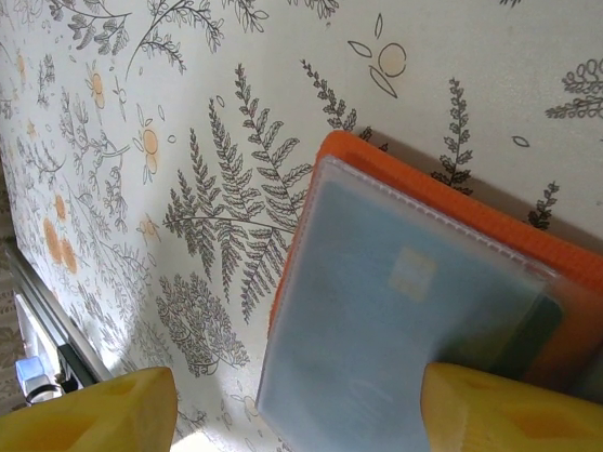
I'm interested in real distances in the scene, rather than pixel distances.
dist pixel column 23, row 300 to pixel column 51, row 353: 90 millimeters
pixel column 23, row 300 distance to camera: 488 millimeters
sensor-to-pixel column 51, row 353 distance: 443 millimeters
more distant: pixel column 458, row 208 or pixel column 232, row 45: Pixel column 232, row 45
